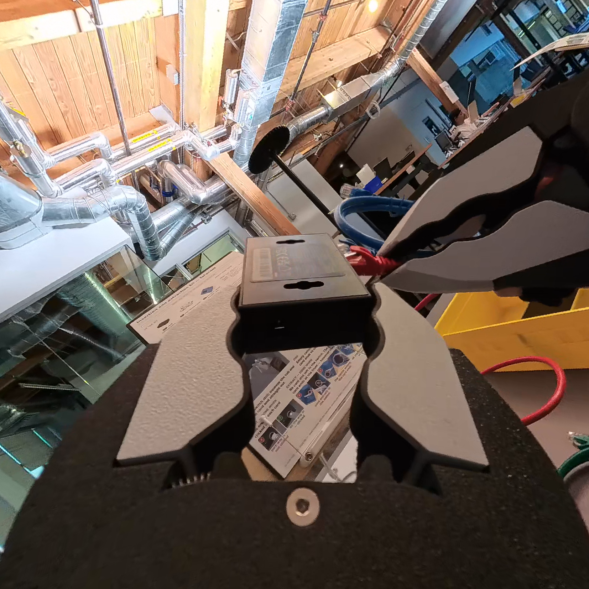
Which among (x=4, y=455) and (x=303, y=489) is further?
(x=4, y=455)

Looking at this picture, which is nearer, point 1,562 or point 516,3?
point 1,562

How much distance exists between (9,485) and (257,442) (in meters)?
6.68

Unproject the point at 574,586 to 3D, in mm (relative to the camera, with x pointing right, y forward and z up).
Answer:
(44, 41, -45)

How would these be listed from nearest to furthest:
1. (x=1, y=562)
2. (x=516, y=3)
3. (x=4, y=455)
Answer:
(x=1, y=562) < (x=516, y=3) < (x=4, y=455)

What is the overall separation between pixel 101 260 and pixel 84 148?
0.91 m

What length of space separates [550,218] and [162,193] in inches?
161.93

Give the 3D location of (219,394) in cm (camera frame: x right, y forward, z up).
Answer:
(-1.9, 7.4, -2.6)

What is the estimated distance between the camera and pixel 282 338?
119 mm

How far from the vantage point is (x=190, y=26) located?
7.678 feet

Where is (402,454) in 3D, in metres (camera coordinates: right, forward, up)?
(0.024, 0.062, -0.036)

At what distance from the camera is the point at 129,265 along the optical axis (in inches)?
124.67

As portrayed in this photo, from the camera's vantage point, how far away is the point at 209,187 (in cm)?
341.3

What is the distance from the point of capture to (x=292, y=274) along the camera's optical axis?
13.2 cm

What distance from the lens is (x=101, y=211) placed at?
2.56 metres

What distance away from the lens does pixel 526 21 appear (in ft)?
15.61

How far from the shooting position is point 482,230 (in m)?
0.16

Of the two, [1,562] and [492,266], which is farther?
[492,266]

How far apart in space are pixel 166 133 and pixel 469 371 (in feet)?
11.82

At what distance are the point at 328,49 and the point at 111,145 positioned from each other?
12.334 feet

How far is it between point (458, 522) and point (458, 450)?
1.7cm

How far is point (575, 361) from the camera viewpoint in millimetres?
357

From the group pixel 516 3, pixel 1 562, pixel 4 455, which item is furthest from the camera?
pixel 4 455
